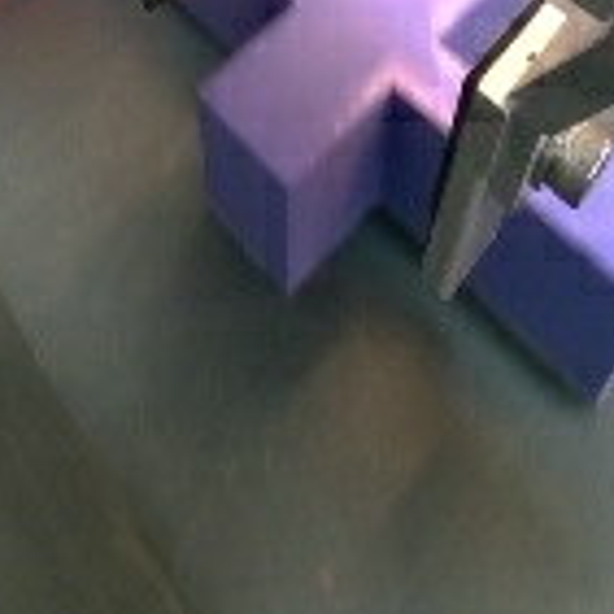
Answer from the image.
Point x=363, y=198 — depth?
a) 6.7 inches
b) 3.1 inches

a

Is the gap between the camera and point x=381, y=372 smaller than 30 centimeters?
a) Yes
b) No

a

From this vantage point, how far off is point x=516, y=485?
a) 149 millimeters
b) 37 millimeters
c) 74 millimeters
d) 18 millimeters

a

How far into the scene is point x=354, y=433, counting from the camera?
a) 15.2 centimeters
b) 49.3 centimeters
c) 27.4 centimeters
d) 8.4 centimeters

a

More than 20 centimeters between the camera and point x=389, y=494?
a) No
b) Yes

a

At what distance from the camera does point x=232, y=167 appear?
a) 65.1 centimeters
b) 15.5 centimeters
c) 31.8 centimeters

b

